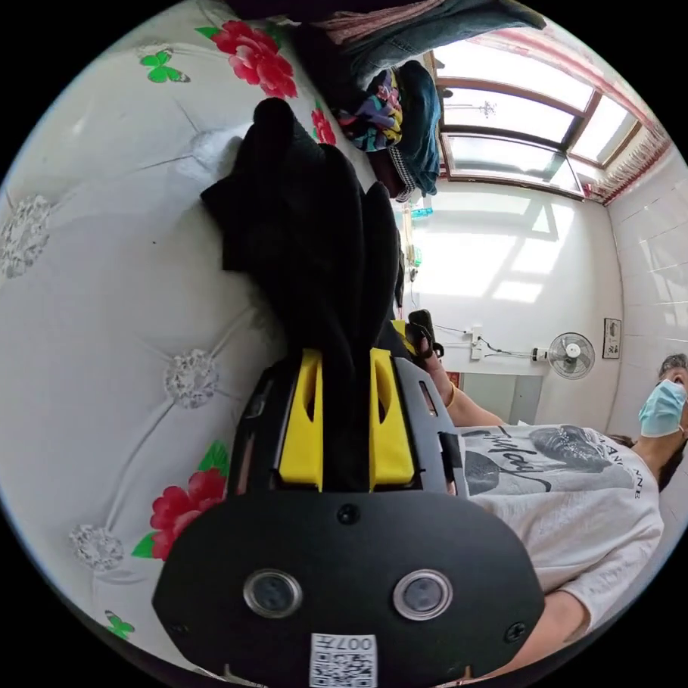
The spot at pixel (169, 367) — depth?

0.090 m

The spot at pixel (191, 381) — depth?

0.103 m

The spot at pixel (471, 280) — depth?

1.790 m

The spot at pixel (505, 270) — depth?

1.637 m

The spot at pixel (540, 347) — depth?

1.571 m

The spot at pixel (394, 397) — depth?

0.087 m

